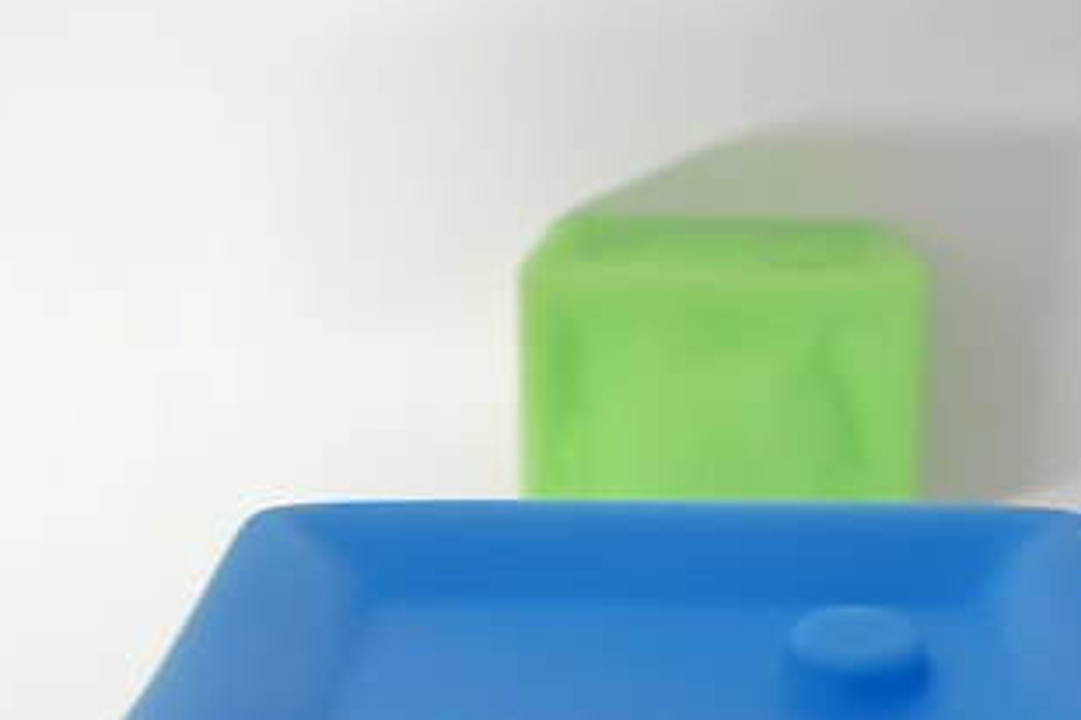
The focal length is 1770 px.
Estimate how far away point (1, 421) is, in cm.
28.4
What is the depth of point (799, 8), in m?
0.265
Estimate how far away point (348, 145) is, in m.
0.271
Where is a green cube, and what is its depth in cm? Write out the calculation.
Location: (729, 358)
Edge pixels: (526, 356), (921, 356)
Size in pixels = 921 - 526 = 395 px
True size: about 5.1 cm
Depth = focal length * true size / size in pixels = 1770 * 5.1 / 395 = 22.9 cm
